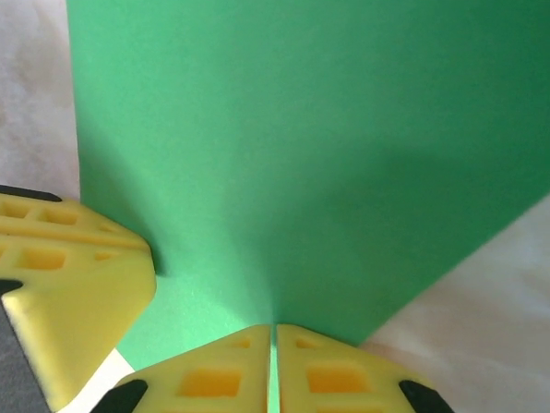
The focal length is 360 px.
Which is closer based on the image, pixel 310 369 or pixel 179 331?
pixel 310 369

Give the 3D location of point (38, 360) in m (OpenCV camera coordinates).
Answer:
(-0.047, 0.031, 0.071)

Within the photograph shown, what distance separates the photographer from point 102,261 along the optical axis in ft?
0.299

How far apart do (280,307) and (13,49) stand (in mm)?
124

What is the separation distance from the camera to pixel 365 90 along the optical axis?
0.066 m

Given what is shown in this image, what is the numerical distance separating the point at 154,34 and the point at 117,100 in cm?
2.3

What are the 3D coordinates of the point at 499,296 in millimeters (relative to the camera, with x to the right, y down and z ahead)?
(41, 16, 65)

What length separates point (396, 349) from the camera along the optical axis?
0.260 feet

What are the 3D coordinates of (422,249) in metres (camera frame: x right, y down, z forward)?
(0.028, 0.008, 0.069)

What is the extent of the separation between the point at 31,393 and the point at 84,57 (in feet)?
0.283

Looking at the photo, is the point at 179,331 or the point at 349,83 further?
the point at 179,331

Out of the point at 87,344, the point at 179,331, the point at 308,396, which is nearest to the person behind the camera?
the point at 308,396

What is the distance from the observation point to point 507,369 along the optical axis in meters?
0.068

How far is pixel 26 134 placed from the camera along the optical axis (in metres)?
0.132

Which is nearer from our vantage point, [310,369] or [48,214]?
[310,369]

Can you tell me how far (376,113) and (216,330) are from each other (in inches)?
3.01

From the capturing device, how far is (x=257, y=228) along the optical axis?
87 mm

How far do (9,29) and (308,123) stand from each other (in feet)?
0.375

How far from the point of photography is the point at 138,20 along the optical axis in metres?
0.088

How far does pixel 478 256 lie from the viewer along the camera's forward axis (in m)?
0.065

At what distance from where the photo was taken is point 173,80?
8.7 cm

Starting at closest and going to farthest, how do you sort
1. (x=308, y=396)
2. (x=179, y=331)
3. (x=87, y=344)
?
1. (x=308, y=396)
2. (x=87, y=344)
3. (x=179, y=331)

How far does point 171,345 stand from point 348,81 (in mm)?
101
